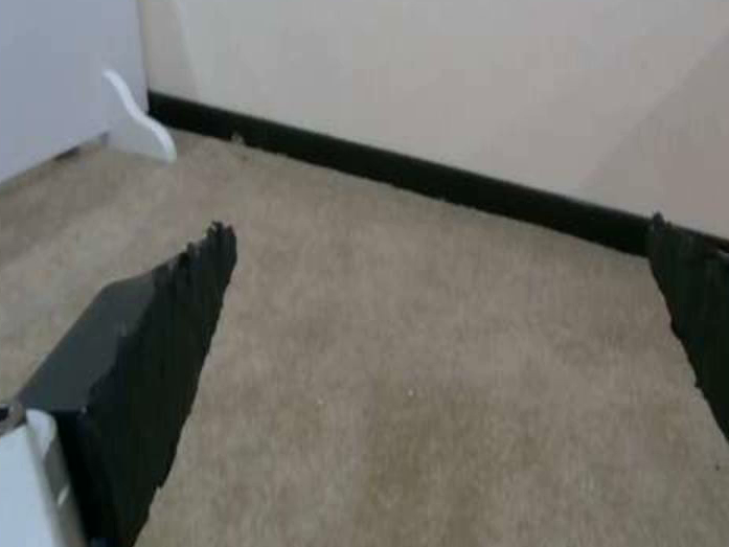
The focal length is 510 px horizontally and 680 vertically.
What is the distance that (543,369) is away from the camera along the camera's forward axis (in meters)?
0.625

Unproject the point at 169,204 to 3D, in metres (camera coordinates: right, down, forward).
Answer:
(-0.316, -0.086, 0.855)

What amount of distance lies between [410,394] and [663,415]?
0.990 feet

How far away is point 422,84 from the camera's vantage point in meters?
0.879

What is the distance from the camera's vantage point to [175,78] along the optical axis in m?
1.063

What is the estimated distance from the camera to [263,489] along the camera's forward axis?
1.595 feet

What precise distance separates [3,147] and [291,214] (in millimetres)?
441

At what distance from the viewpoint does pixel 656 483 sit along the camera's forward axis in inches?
20.10

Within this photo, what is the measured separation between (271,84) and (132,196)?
29.5cm

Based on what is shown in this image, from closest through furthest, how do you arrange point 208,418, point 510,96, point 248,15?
1. point 208,418
2. point 510,96
3. point 248,15

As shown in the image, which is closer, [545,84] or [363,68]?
[545,84]

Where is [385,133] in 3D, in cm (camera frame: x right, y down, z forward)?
(4.0, -19.6, 94.2)

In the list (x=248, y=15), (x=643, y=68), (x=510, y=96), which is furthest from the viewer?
(x=248, y=15)

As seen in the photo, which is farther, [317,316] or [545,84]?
[545,84]

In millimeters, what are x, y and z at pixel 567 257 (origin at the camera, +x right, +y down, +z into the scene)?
(337, -20, 822)

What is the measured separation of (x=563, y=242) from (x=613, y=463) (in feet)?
1.285

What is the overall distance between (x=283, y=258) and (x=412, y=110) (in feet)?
1.052

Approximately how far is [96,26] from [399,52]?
0.546 metres

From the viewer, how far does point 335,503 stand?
479 mm

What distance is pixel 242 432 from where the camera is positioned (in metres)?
0.532

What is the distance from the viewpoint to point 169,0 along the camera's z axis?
99.6 centimetres

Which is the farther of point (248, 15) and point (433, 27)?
point (248, 15)

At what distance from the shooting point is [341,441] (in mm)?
530
